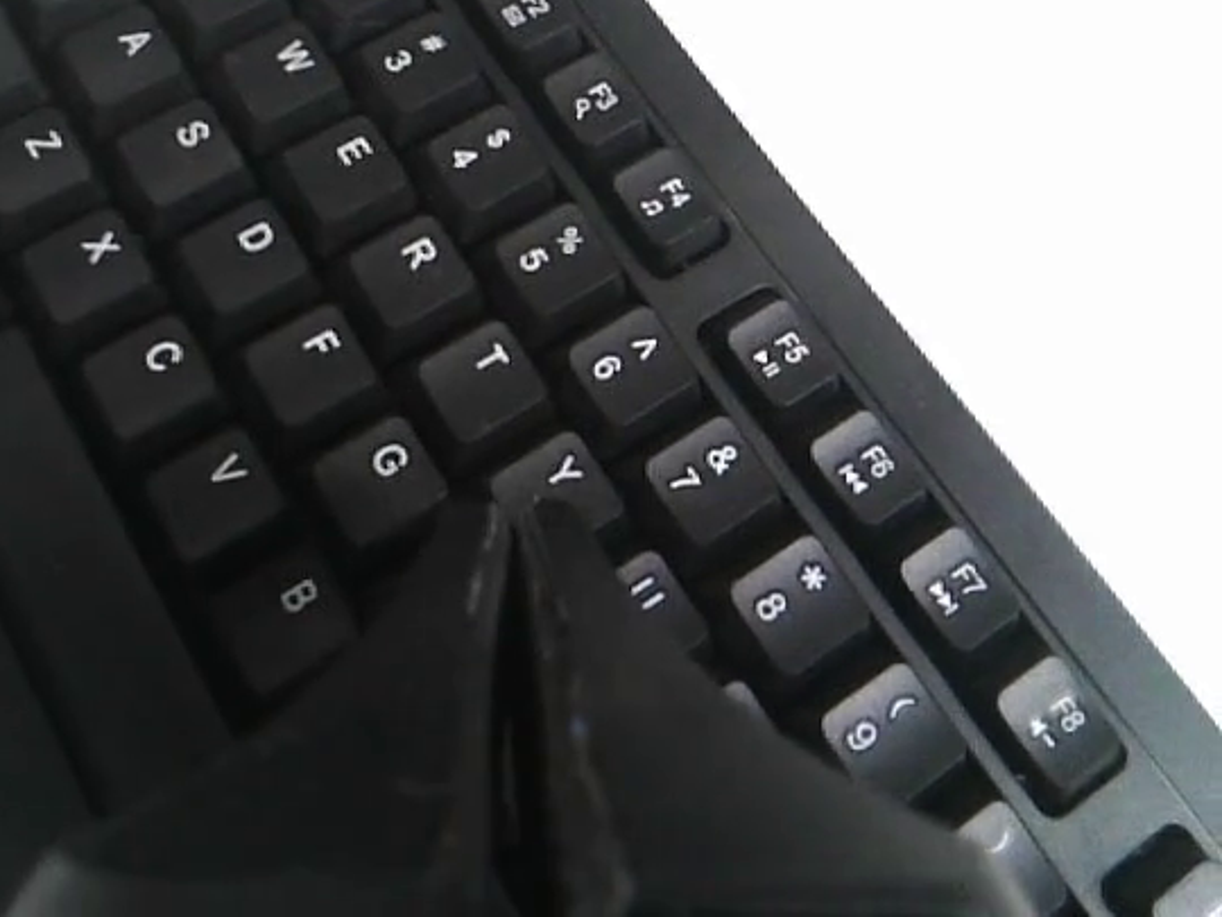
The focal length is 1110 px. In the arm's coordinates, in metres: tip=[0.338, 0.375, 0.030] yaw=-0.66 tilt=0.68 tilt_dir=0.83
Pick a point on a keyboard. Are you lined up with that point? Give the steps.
Keyboard: pixel (241, 250)
Going straight down, the gripper lands at: (491, 652)
Gap right in the picture ~ -0.037 m
Gap up in the picture ~ 0.054 m
Picture right, in the arm's axes = (cos(yaw), sin(yaw)) = (cos(-0.66), sin(-0.66)) = (0.790, -0.613)
Picture up, in the arm's axes = (-sin(yaw), cos(yaw)) = (0.613, 0.790)
Move = gap right * picture right + gap up * picture up = -0.037 * (0.790, -0.613) + 0.054 * (0.613, 0.790) = (0.004, 0.065) m
Target = tip + move = (0.338, 0.375) + (0.004, 0.065) = (0.342, 0.440) m
Length of the move = sqrt(0.004**2 + 0.065**2) = 0.065 m
Lined up (within 0.02 m)? 0.065 >= 0.02, so no
